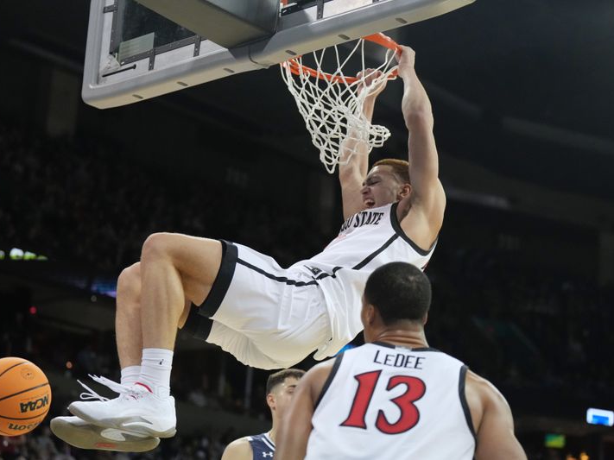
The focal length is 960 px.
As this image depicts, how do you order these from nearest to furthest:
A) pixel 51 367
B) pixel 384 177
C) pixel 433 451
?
pixel 433 451 → pixel 384 177 → pixel 51 367

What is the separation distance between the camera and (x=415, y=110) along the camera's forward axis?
4.31 meters

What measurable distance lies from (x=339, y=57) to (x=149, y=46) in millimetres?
2545

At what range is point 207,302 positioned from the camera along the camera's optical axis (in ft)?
12.6

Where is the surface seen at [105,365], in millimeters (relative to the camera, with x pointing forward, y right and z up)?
(13908, -2908, -1959)

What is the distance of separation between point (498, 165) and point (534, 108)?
2.77 m

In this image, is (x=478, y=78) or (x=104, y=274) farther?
(x=478, y=78)

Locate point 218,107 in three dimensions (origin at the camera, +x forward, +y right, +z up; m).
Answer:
(19.25, -1.78, 2.45)

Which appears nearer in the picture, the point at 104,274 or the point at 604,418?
the point at 104,274

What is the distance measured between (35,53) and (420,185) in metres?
14.3

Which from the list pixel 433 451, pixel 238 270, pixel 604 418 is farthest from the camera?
pixel 604 418

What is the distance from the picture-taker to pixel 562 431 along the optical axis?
18.5 metres

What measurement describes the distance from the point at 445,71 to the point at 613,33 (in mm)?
3065

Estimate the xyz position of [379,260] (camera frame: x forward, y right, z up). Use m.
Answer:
(4.13, 0.31, -0.13)

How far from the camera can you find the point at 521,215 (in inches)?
925

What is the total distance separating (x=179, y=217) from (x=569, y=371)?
8.11 metres

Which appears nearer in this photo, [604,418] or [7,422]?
[7,422]

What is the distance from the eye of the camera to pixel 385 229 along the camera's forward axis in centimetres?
424

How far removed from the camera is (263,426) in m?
15.1

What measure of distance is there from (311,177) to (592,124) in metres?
6.14

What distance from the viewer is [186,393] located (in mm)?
14597

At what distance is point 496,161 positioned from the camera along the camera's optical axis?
21.6m

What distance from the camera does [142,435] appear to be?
3.60 meters
